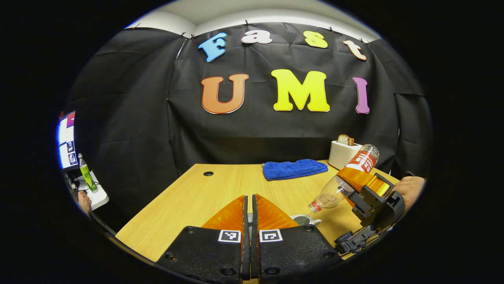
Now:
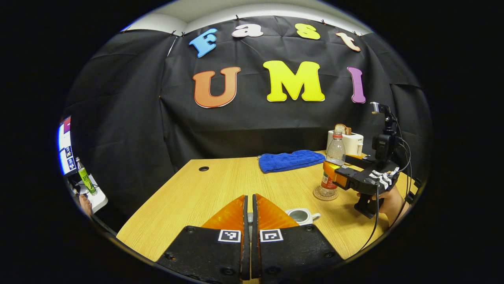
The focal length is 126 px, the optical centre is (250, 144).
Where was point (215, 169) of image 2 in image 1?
[219, 175]
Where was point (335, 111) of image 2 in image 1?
[339, 121]
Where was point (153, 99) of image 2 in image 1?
[161, 102]
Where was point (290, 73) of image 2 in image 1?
[297, 82]
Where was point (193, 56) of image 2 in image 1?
[202, 61]
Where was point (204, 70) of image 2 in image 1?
[212, 75]
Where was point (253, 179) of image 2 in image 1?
[257, 186]
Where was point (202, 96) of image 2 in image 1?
[210, 102]
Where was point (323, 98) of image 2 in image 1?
[328, 109]
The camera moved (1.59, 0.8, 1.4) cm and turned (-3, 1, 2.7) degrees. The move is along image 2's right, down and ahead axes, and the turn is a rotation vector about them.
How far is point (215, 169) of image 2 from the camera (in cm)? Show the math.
Match in image 1: (219, 175)
Lens distortion: too large to triangulate
Depth ≈ 57.2 cm
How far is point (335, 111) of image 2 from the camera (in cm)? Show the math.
Match in image 1: (339, 121)
Lens distortion: too large to triangulate
Depth ≈ 58.9 cm
